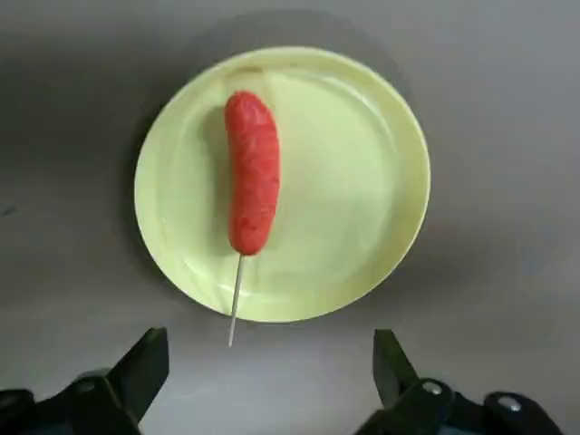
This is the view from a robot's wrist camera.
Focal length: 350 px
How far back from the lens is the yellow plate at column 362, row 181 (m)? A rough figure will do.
0.24 meters
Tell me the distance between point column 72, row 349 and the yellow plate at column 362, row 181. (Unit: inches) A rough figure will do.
10 inches
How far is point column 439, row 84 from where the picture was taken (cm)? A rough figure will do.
21 centimeters
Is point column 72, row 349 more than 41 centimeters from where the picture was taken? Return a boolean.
False
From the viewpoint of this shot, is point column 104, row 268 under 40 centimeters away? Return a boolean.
True
